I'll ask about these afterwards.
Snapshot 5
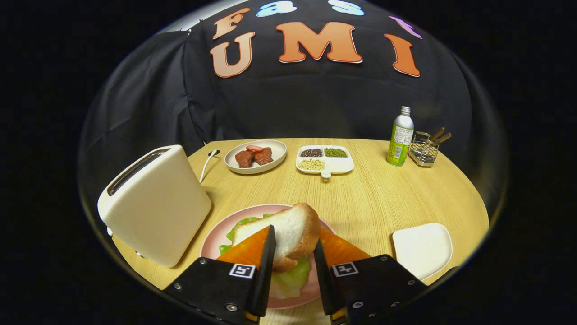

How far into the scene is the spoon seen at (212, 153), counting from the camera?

Roughly 46.8 centimetres

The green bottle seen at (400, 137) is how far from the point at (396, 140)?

Roughly 2.0 centimetres

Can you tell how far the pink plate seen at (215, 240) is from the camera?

Roughly 18.7 centimetres

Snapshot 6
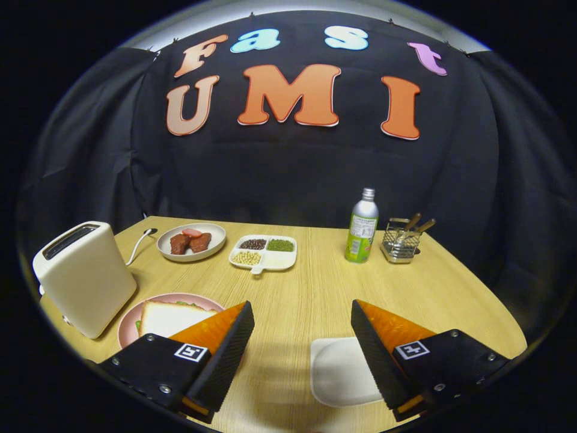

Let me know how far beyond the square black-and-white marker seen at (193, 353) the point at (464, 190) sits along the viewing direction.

Roughly 51.4 centimetres

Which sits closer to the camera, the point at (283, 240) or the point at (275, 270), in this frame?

The point at (275, 270)

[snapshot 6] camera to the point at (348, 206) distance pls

Roughly 73.5 centimetres

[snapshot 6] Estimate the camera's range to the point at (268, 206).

Roughly 79.6 centimetres

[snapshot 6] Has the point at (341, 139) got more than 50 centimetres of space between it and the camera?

Yes

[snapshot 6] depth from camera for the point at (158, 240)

Roughly 48.3 centimetres

